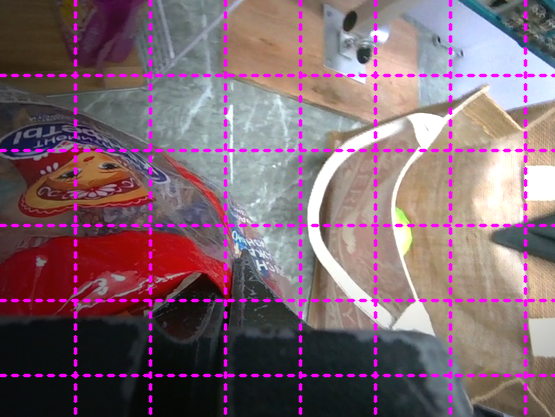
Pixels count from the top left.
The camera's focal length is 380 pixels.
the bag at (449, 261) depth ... 49 cm
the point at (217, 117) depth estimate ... 46 cm
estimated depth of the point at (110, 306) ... 9 cm
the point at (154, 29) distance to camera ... 34 cm
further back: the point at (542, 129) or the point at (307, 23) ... The point at (307, 23)
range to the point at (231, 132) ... 47 cm
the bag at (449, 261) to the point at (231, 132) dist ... 32 cm
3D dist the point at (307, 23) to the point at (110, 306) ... 55 cm
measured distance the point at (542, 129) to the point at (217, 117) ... 36 cm
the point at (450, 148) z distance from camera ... 46 cm
